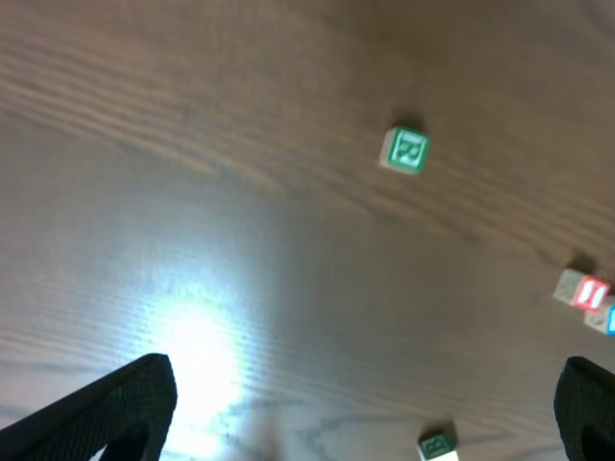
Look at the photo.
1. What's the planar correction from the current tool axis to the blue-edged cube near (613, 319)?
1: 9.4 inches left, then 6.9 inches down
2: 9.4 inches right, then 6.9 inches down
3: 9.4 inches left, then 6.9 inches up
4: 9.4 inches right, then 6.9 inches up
2
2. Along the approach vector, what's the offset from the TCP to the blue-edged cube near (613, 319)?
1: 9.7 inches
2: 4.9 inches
1
